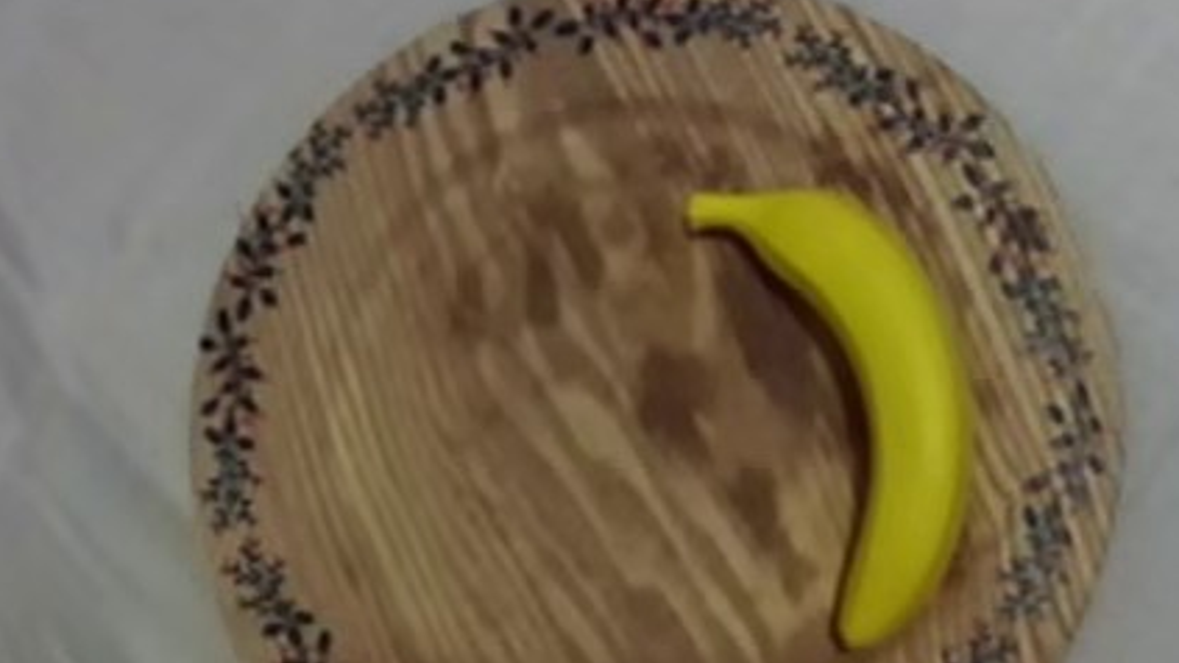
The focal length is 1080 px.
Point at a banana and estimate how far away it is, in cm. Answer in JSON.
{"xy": [910, 396], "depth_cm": 33.8}
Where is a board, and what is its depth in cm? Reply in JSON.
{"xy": [503, 494], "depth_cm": 37.7}
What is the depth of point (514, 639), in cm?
37.2
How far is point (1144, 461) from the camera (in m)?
0.350
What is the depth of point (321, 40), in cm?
40.4
